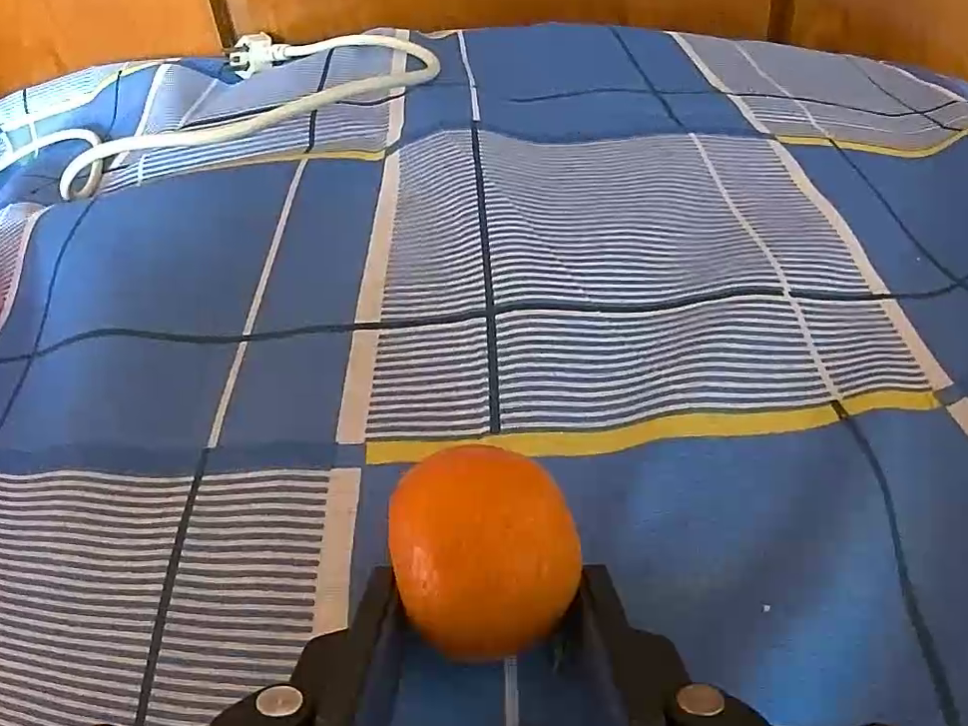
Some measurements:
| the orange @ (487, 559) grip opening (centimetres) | 3.4 |
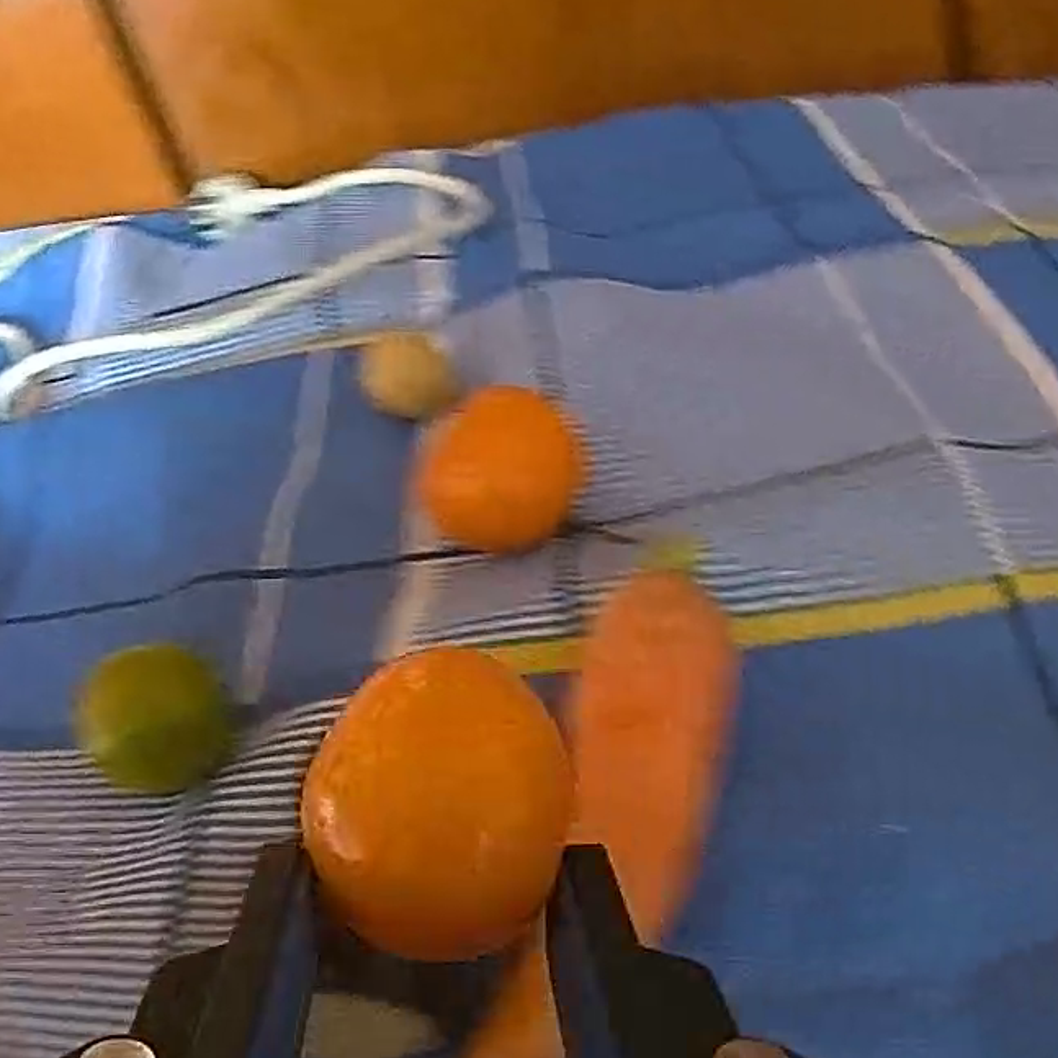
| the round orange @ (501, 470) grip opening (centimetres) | 3.8 |
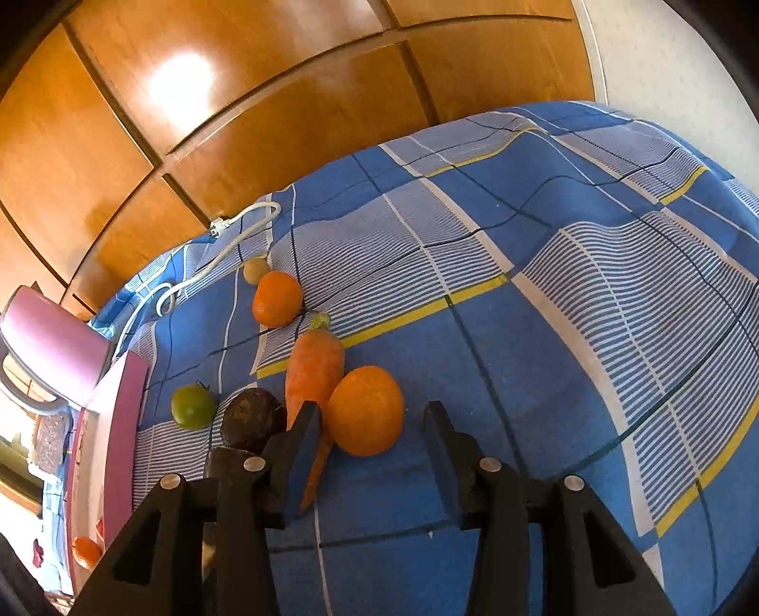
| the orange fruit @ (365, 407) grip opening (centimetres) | 3.3 |
